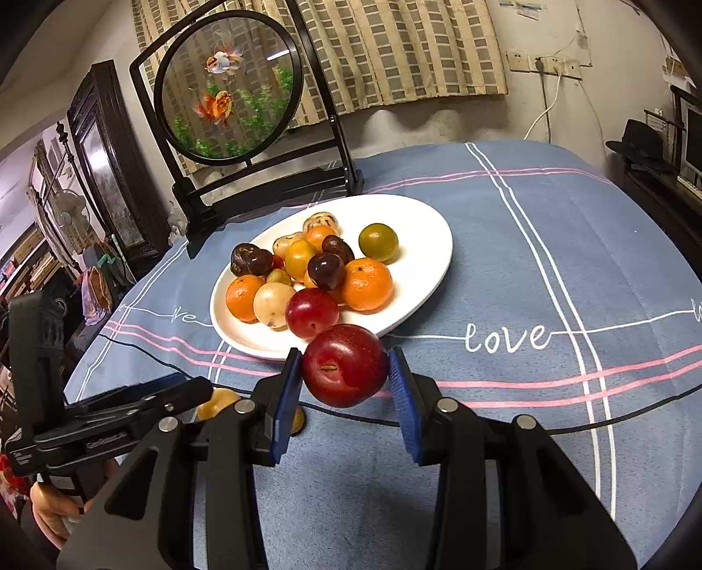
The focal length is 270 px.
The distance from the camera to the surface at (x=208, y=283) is 35.7 centimeters.
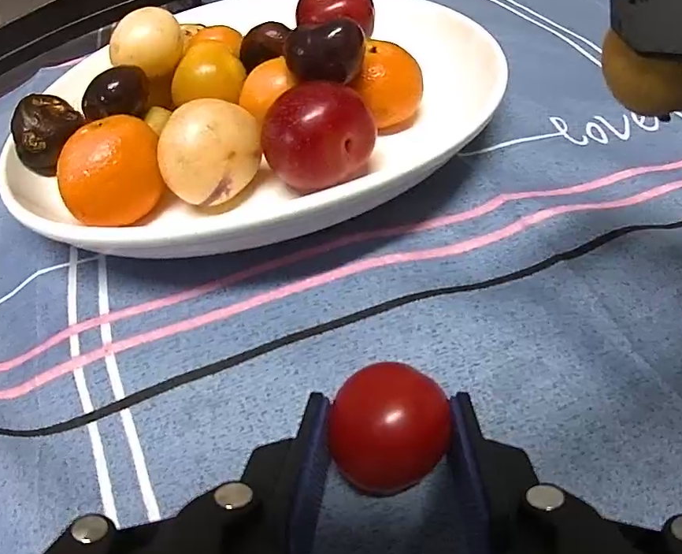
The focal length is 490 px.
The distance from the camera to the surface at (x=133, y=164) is 16.4 centimeters.
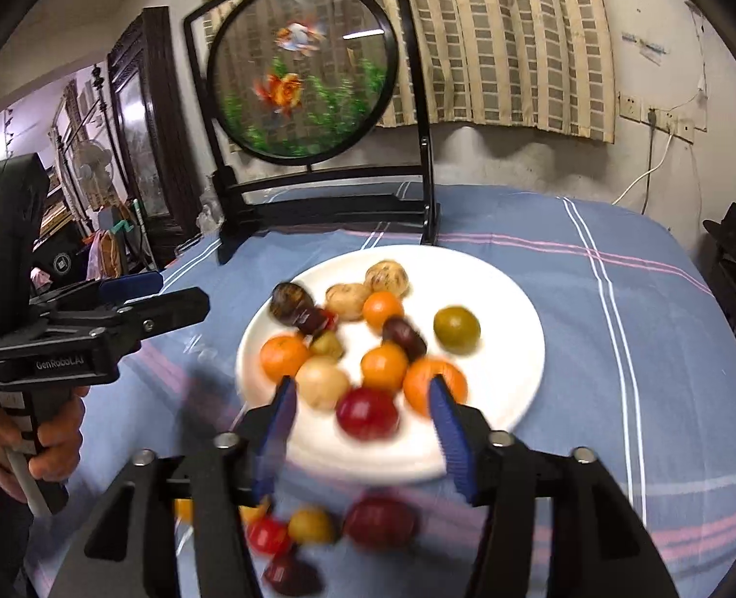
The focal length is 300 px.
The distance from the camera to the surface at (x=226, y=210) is 46.3 centimeters.
